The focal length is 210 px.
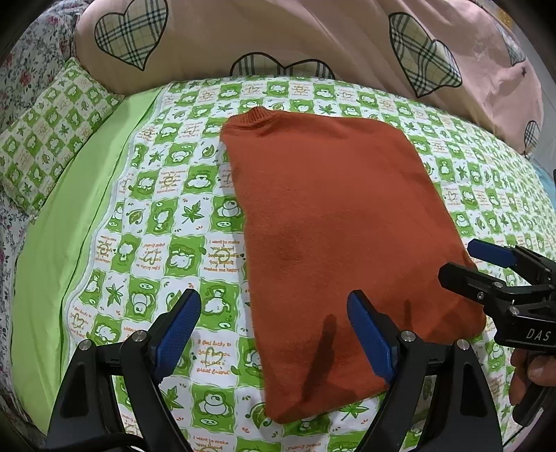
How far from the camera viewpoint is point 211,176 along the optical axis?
0.24 m

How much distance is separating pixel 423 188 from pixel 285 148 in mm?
161

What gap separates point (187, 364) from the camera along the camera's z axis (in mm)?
149

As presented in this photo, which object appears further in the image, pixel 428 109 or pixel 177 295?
pixel 428 109

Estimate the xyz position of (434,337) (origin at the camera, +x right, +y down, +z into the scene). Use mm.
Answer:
(144, 92, 134)

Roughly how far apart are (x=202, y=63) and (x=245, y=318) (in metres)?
0.44

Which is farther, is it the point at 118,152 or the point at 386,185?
the point at 118,152

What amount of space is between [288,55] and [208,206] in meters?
0.32

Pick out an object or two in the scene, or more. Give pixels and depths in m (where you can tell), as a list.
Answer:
- green patterned pillow (48,132)
- rust-orange knit garment (333,236): 0.160 m
- green-and-white patterned bedsheet (166,208): 0.224 m

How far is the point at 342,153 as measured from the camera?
0.22 meters

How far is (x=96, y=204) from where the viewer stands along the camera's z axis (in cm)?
23.0

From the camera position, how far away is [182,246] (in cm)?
20.4

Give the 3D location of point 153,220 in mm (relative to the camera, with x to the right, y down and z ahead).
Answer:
(-137, -15, 219)

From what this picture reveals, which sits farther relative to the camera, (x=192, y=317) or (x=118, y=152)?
(x=118, y=152)

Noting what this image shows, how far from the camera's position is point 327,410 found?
0.400 ft

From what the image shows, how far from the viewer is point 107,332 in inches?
5.94

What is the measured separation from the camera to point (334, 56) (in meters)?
0.28

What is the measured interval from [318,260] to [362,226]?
0.05 metres
